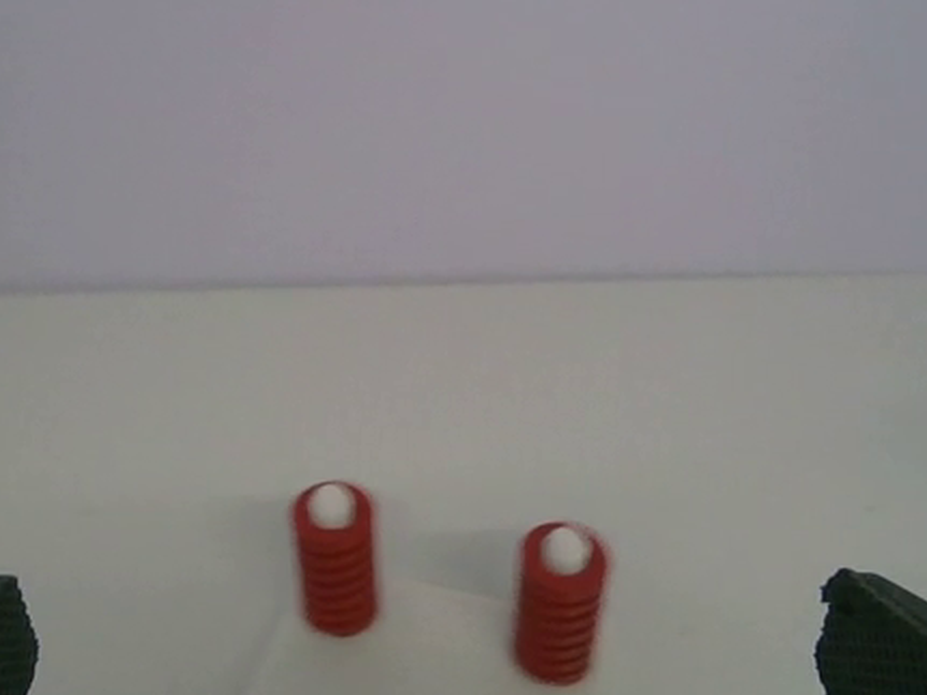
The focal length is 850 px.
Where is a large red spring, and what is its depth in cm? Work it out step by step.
Location: (334, 515)
Endpoints: (297, 561), (372, 557)
Size in the image = sqrt((372 - 297)^2 + (561 - 557)^2) = 75 px
Physical size: about 2.6 cm
Depth = focal length * physical size / size in the image = 850 * 2.6 / 75 = 29.5 cm
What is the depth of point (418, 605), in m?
0.325
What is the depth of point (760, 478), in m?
0.394
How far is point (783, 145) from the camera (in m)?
0.506
